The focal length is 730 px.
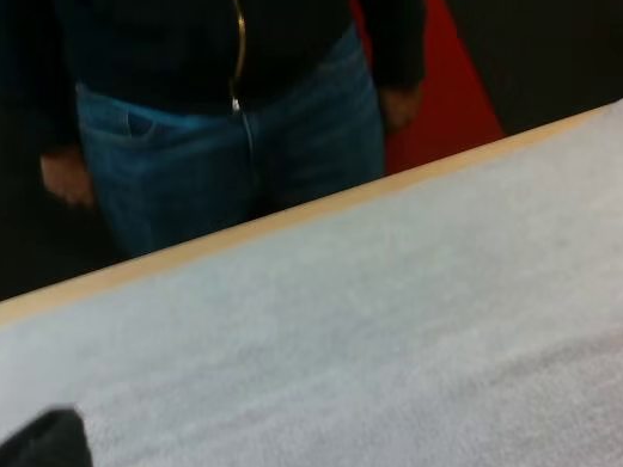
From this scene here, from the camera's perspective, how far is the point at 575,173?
0.707 meters

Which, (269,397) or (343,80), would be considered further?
(343,80)

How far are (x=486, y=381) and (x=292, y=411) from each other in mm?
134

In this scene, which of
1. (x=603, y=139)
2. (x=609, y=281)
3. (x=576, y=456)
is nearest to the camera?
(x=576, y=456)

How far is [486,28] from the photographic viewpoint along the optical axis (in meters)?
1.379

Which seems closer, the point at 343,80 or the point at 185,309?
the point at 185,309

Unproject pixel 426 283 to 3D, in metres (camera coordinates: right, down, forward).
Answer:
(0.094, 0.041, 0.593)

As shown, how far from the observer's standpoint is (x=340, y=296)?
59.5 centimetres

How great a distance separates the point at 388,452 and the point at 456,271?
0.192 m

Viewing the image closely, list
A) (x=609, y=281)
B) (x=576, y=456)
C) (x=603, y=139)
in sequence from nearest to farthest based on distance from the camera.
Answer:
(x=576, y=456), (x=609, y=281), (x=603, y=139)

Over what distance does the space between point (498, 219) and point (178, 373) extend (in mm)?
311

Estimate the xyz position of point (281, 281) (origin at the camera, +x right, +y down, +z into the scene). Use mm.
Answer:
(-26, 41, 625)

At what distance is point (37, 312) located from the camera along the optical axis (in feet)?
2.120

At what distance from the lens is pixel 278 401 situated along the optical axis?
0.507 meters

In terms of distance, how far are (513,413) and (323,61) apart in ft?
1.691

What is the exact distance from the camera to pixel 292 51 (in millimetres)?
818

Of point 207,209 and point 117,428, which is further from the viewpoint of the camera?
point 207,209

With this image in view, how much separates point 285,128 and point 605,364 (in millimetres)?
504

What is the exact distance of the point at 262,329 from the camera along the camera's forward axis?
0.577 metres

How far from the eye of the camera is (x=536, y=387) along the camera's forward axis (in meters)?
0.482

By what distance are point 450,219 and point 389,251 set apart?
0.072 meters

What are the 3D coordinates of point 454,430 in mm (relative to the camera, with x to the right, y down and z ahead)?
(92, 126, 463)

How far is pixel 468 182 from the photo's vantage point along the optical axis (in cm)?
71.4
